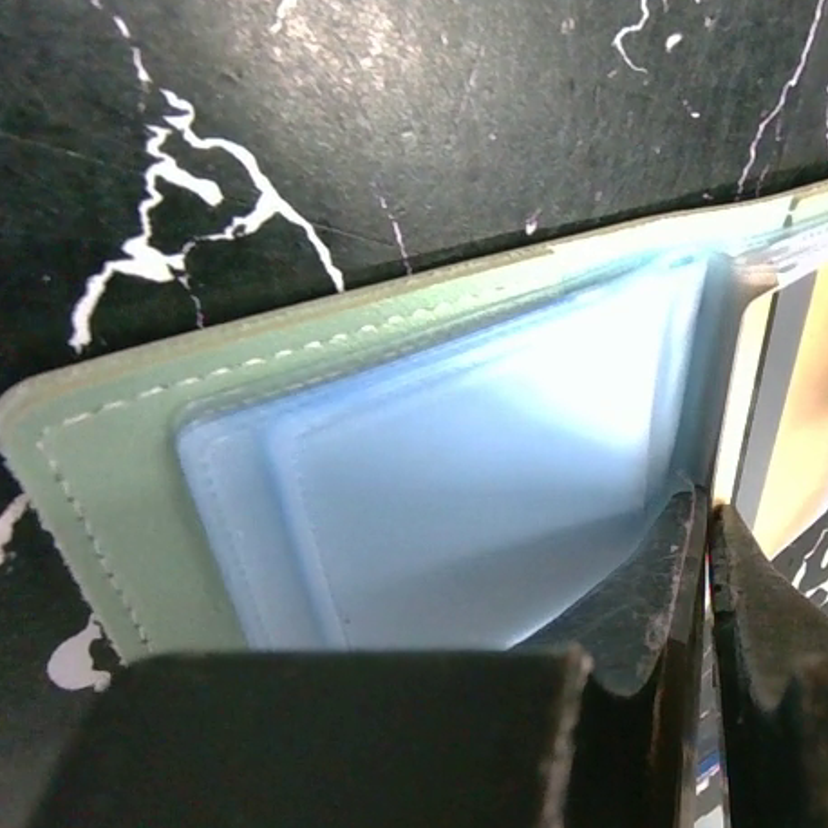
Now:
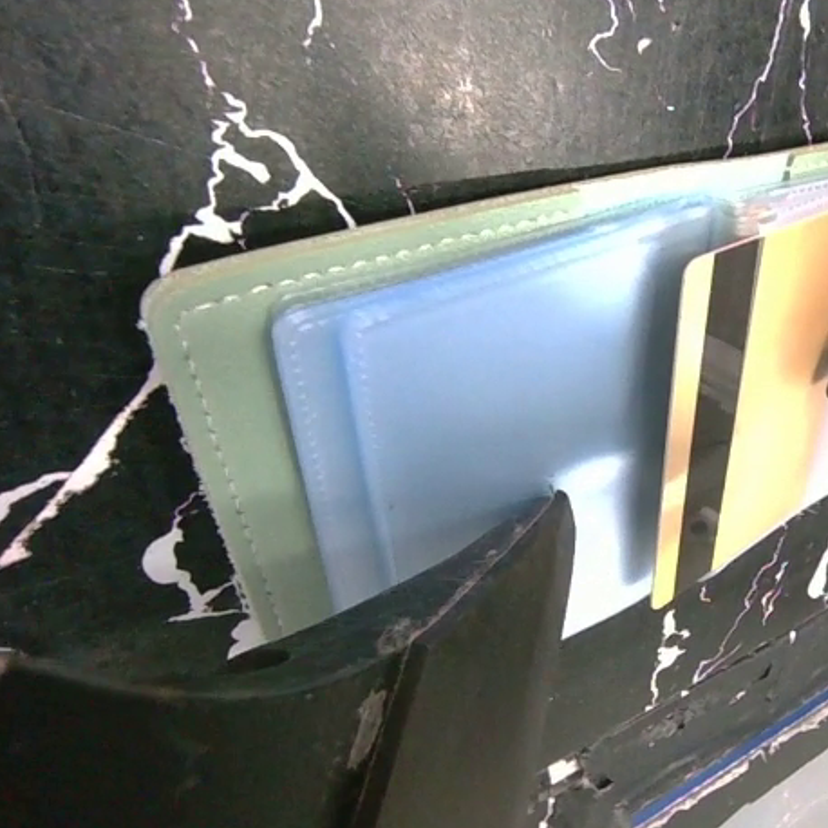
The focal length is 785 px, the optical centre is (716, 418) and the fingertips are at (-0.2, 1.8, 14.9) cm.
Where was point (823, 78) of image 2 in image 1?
out of view
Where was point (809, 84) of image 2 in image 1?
out of view
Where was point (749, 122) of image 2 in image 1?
[774, 130]
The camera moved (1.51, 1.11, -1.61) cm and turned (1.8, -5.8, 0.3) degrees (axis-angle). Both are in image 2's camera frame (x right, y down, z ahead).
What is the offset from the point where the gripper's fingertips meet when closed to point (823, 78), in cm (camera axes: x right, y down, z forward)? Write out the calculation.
In image 1: out of view, so can't triangulate
Depth by eye ≈ 14.2 cm
Right of the camera = (x - centre x) · depth / focal length = (823 - 716) · 14.2 / 785 = 1.9 cm
Down from the camera = (y - centre y) · depth / focal length = (78 - 418) · 14.2 / 785 = -6.2 cm
From the fingertips = (right, down, depth) - fingertips = (1.9, -6.2, 14.2) - (-0.2, 1.8, 14.9) = (2.1, -8.0, -0.7) cm
Between the fingers? no
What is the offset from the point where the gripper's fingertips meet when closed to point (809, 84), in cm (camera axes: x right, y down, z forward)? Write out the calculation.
In image 1: out of view, so can't triangulate
Depth by eye ≈ 14.0 cm
Right of the camera = (x - centre x) · depth / focal length = (809 - 716) · 14.0 / 785 = 1.7 cm
Down from the camera = (y - centre y) · depth / focal length = (84 - 418) · 14.0 / 785 = -6.0 cm
From the fingertips = (right, down, depth) - fingertips = (1.7, -6.0, 14.0) - (-0.2, 1.8, 14.9) = (1.9, -7.8, -0.9) cm
Between the fingers? no
